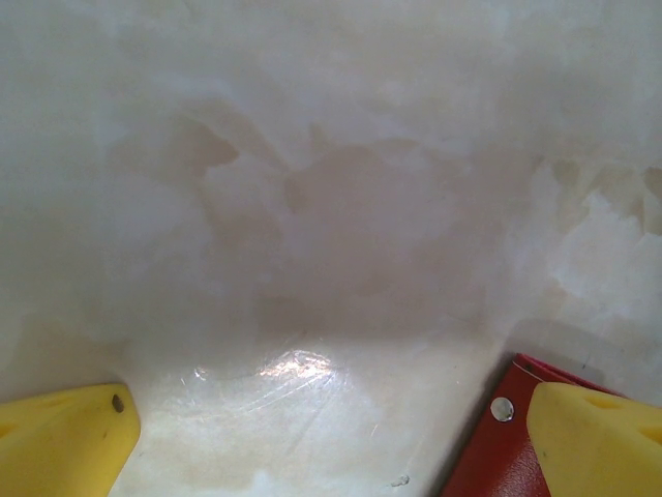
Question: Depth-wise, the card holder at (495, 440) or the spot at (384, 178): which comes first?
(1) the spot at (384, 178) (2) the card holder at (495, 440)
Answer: (1) the spot at (384, 178)

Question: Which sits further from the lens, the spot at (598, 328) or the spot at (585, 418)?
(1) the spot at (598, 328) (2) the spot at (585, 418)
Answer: (1) the spot at (598, 328)

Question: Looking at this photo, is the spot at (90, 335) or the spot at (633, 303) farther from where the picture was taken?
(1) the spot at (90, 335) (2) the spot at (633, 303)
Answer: (2) the spot at (633, 303)

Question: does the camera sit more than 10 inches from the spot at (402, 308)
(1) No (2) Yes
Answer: (1) No

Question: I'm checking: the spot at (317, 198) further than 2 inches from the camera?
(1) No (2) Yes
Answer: (2) Yes

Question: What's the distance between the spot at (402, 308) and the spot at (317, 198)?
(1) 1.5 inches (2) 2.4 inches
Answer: (1) 1.5 inches

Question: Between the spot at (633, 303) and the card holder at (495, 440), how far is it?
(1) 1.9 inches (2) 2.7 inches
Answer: (2) 2.7 inches

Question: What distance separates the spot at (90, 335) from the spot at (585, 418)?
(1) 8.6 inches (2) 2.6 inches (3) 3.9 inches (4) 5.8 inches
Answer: (3) 3.9 inches

